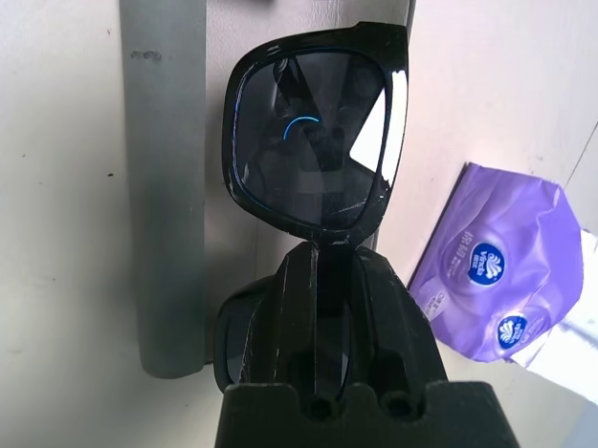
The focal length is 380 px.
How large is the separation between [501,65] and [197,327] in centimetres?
25.4

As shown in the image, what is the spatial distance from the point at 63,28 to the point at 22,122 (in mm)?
32

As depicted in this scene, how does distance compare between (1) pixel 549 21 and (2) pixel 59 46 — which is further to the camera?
(1) pixel 549 21

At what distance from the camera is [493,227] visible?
9.23 inches

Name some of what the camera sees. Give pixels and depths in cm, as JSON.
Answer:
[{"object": "black sunglasses", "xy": [317, 131], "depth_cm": 11.1}]

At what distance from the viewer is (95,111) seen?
12.4 cm

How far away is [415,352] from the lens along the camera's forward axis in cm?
7.9

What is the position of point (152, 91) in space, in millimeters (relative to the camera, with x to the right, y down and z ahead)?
(-44, -40, 113)

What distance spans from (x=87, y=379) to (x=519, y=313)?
231 millimetres

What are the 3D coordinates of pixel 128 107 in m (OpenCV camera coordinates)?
(-0.055, -0.038, 0.120)

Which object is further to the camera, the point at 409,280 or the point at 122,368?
the point at 409,280

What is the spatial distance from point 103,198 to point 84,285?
3.4cm

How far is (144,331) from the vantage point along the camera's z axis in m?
0.14

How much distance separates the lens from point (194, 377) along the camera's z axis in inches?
7.24

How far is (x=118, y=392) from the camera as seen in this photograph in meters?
0.16

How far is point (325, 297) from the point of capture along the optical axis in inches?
4.80

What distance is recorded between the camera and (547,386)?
1.975 ft

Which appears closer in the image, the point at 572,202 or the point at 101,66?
the point at 101,66
